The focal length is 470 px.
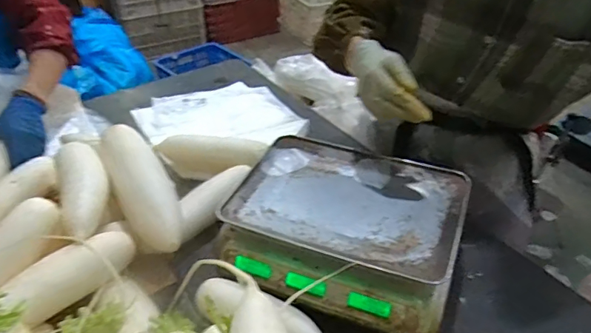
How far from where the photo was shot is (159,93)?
1310mm

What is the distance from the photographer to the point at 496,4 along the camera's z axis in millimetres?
733

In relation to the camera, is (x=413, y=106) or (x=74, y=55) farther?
(x=74, y=55)

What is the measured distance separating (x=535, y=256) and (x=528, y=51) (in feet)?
4.592

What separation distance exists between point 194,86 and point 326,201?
756mm

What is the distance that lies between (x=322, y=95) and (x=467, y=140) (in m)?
0.568

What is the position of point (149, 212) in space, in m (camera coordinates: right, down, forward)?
(-0.217, 0.068, 0.707)

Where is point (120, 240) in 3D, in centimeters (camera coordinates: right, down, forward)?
(-24.4, 10.3, 65.9)

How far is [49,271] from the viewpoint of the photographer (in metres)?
0.588

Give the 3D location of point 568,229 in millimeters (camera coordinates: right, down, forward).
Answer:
(1207, 277, 2064)

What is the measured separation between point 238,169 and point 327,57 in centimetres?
27.5

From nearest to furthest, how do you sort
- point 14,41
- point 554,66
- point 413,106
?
1. point 413,106
2. point 554,66
3. point 14,41

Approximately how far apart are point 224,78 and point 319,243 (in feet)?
2.672

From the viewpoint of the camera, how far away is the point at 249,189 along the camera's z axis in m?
0.738

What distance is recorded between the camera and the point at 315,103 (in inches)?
56.36

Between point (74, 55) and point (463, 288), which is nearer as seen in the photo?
point (463, 288)

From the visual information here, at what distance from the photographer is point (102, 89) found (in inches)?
73.53

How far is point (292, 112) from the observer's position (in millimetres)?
1133

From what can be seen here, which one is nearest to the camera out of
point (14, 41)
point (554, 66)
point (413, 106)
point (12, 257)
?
point (12, 257)

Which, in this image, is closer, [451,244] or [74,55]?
[451,244]

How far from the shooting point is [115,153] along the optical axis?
80.2 cm

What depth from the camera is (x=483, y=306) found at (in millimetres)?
693

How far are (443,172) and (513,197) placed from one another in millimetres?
264
